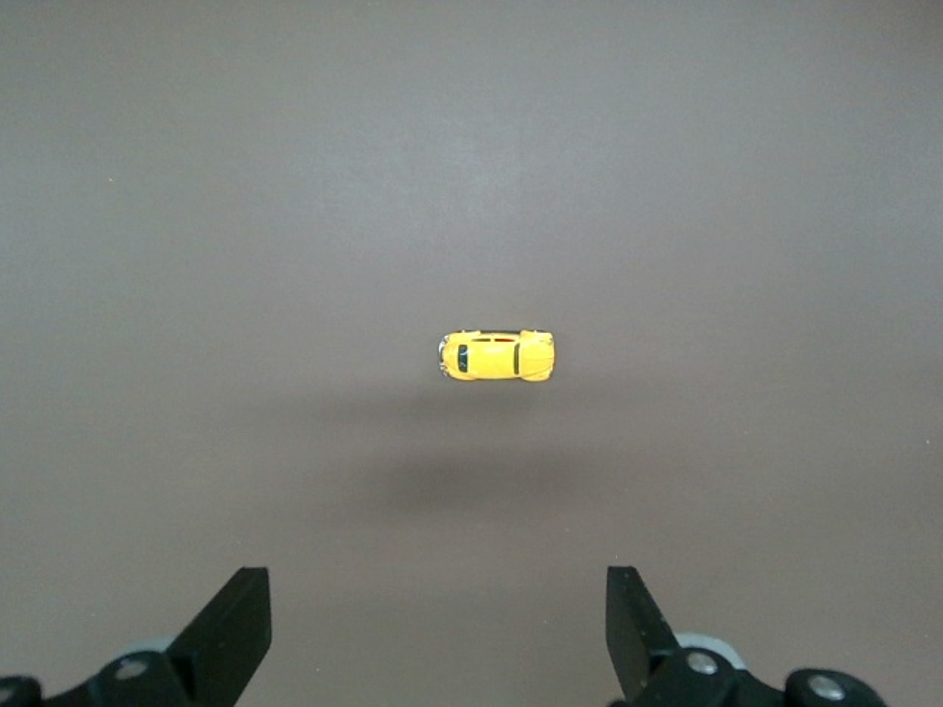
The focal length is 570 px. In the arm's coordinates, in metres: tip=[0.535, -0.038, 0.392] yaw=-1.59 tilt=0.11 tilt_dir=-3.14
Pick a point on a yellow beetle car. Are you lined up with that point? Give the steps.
Yellow beetle car: at (486, 354)
Spot straight below the gripper: (463, 348)
Gap right in the picture ≈ 0.021 m
Gap up in the picture ≈ -0.005 m
Picture right, in the arm's axes = (cos(yaw), sin(yaw)) = (cos(-1.59), sin(-1.59)) = (-0.019, -1.000)
Picture up, in the arm's axes = (-sin(yaw), cos(yaw)) = (1.000, -0.019)
Move = gap right × picture right + gap up × picture up = 0.021 × (-0.019, -1.000) + (-0.005) × (1.000, -0.019) = (-0.005, -0.021) m
New position = tip + move = (0.535, -0.038) + (-0.005, -0.021) = (0.530, -0.059) m
Distance to move = √((-0.005)² + (-0.021)²) = 0.022 m
Lined up (within 0.02 m)? 0.022 ≥ 0.02, so no
